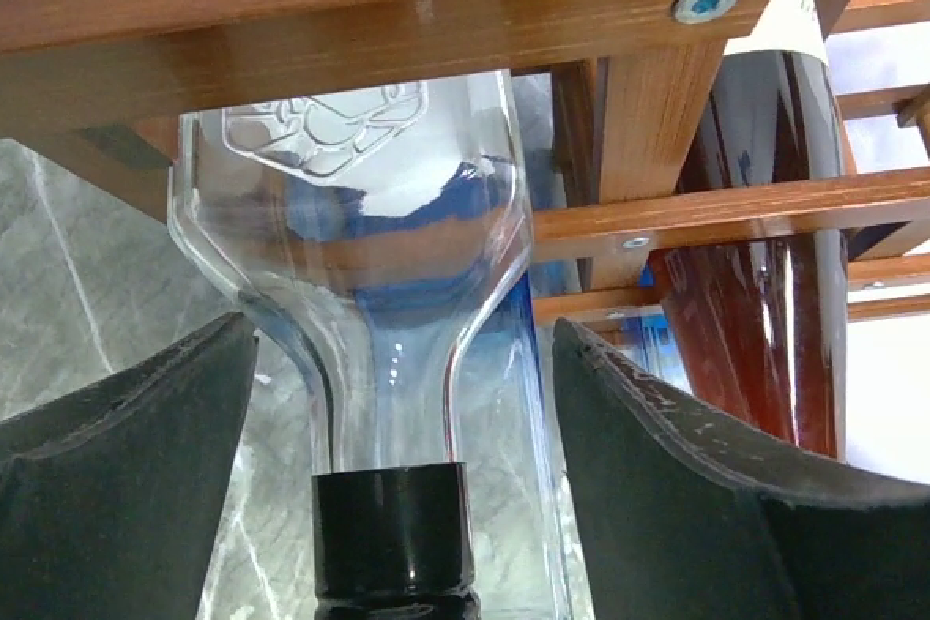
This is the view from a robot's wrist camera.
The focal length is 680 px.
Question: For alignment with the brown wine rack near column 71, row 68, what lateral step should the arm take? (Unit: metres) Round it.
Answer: Best guess: 0.04 m to the left.

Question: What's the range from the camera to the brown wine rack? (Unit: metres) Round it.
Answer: Roughly 0.09 m.

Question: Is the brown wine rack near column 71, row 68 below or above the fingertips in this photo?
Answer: The brown wine rack near column 71, row 68 appears above the fingertips in the photo.

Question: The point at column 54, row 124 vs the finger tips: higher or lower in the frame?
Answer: The point at column 54, row 124 is higher in the frame.

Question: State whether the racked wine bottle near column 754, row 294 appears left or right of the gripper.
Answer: Confirmed: right.

